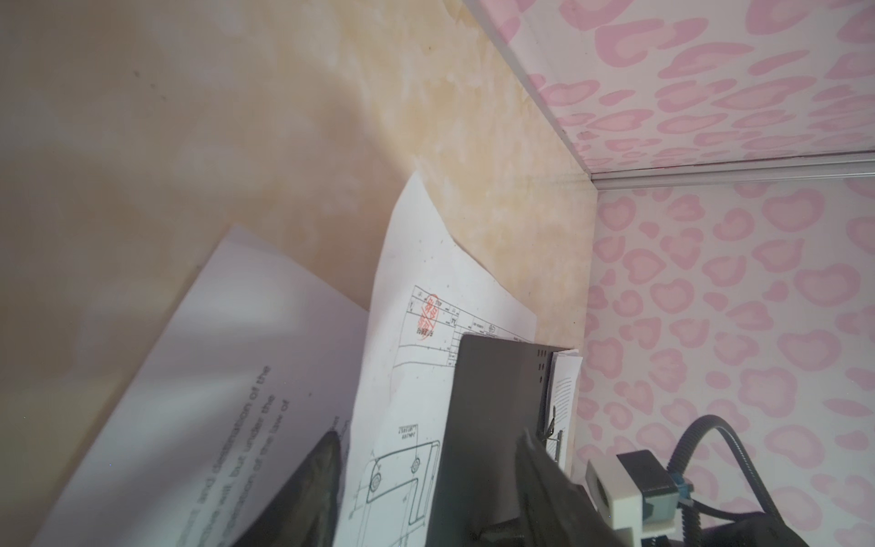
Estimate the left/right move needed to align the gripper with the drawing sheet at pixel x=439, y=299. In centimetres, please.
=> right: 0.9
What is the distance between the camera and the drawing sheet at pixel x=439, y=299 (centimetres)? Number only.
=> 17.9
